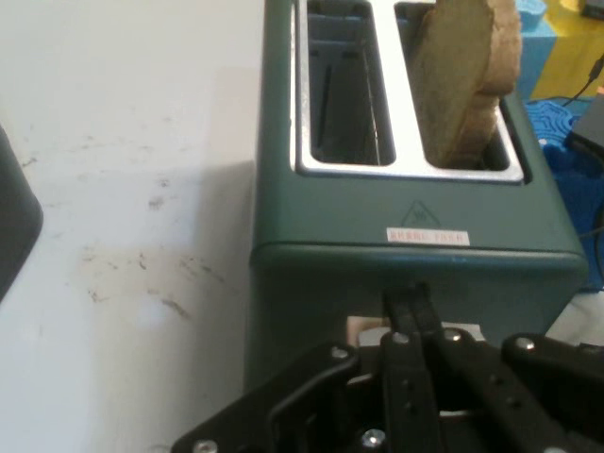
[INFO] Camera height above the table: 31.2 cm.
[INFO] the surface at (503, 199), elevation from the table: 15.6 cm.
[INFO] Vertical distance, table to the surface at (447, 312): 12.6 cm.
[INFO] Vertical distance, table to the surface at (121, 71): 0.0 cm.
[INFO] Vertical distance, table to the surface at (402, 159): 15.6 cm.
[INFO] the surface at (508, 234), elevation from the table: 15.6 cm.
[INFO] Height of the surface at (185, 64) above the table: 0.0 cm.
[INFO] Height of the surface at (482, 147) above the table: 14.7 cm.
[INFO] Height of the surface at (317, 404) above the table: 18.9 cm.
